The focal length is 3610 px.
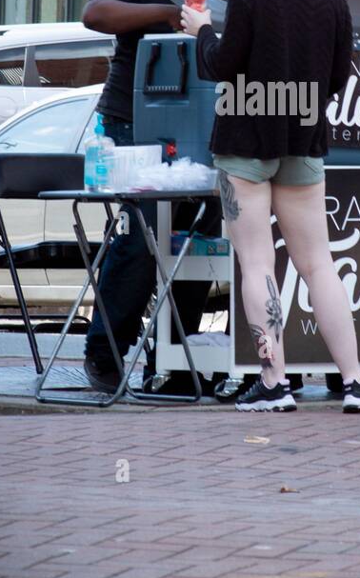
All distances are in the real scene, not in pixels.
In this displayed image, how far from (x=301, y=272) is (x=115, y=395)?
936 millimetres

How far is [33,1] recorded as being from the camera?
5286cm

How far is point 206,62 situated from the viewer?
1387 centimetres

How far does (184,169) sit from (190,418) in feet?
3.58

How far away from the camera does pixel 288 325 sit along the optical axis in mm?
14951

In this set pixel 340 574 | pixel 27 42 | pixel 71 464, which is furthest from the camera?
pixel 27 42

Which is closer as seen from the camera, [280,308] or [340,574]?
[340,574]

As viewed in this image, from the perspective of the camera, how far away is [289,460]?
12.4 metres

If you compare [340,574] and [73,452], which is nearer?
[340,574]

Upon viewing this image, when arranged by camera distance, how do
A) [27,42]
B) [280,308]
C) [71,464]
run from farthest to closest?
1. [27,42]
2. [280,308]
3. [71,464]

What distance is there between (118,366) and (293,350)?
73 cm

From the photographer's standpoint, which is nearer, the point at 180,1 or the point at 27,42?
the point at 180,1

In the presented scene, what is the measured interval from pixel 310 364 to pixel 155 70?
1384mm

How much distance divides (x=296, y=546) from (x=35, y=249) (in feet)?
24.5

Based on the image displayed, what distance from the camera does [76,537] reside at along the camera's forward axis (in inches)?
390

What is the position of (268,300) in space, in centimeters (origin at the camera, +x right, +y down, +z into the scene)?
(35, 5, 1422)

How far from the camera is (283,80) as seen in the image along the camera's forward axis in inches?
543

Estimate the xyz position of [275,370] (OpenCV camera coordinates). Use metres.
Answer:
(0.38, 0.33, 14.44)

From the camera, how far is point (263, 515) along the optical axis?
10627 millimetres

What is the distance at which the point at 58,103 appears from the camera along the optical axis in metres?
22.8

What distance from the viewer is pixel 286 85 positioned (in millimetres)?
13809

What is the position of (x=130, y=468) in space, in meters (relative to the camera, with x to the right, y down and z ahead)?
(-0.17, 0.59, 12.04)

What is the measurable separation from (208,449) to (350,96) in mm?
2892
